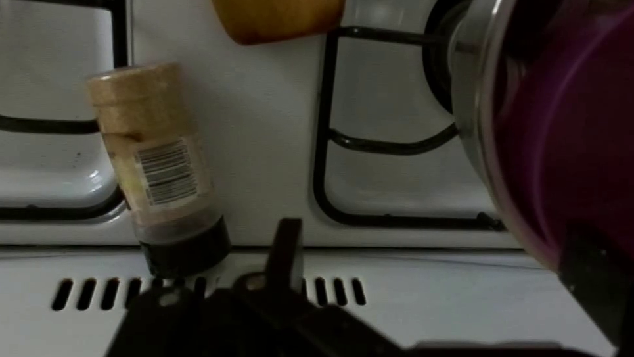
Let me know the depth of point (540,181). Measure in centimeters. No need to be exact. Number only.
17
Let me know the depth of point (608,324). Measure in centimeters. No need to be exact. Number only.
13
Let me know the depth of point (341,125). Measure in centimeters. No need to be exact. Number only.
29
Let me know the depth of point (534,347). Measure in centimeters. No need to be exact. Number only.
9
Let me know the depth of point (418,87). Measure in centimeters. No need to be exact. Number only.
30
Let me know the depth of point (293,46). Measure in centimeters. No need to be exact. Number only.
27
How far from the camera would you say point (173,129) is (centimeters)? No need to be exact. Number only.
23
